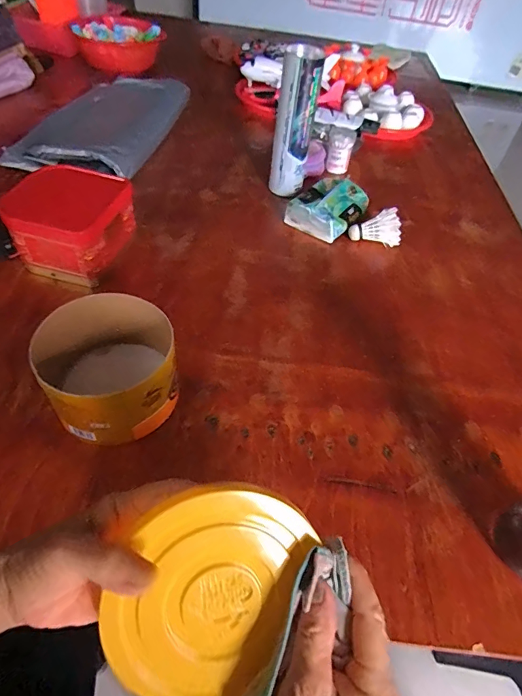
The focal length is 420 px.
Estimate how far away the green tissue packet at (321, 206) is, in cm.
75.9
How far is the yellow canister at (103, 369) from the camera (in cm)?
46.2
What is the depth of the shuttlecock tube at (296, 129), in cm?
74.4
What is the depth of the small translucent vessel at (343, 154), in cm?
87.0
